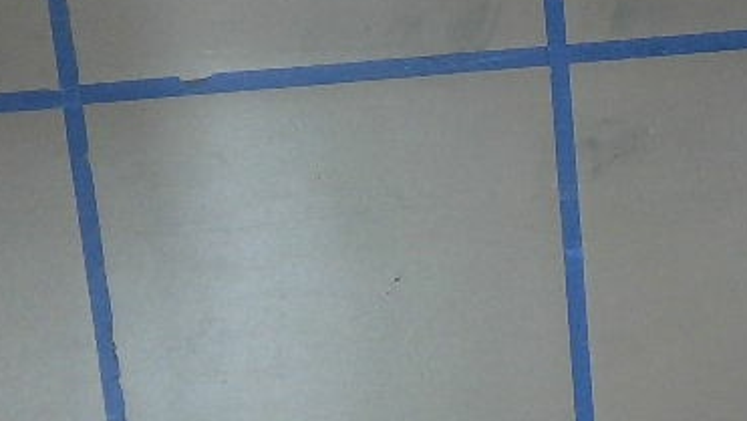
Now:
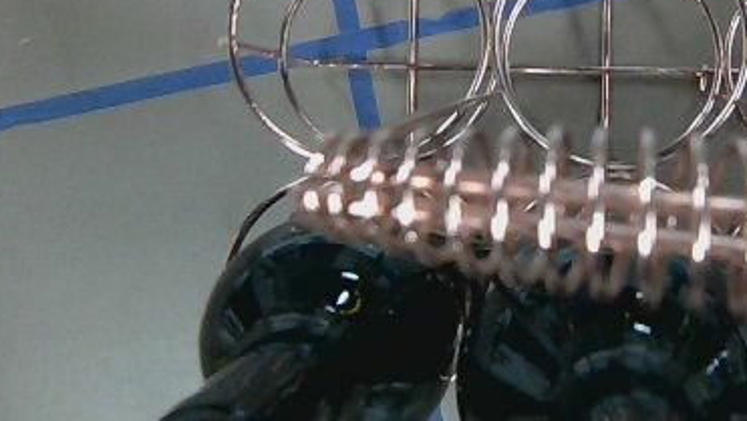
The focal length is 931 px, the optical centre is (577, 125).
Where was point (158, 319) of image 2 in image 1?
out of view
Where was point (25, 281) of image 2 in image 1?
out of view
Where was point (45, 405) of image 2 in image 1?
out of view
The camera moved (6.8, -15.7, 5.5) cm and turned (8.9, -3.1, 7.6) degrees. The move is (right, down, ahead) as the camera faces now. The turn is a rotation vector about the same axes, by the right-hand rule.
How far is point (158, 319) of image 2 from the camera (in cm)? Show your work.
In image 1: out of view, so can't triangulate
Depth ≈ 41.9 cm
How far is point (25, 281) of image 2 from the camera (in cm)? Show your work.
In image 1: out of view, so can't triangulate
Depth ≈ 41.9 cm
